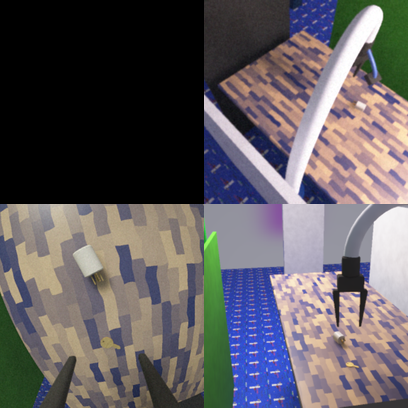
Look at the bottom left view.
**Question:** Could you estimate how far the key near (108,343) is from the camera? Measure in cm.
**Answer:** 25.5 cm

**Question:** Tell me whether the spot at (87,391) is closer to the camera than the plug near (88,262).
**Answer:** no

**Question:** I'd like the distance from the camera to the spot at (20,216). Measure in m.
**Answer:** 0.174 m

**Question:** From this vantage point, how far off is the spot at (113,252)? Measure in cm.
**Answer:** 20.4 cm

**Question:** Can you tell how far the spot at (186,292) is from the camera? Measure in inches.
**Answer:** 8.8 in

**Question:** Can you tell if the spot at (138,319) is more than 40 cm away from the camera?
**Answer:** no

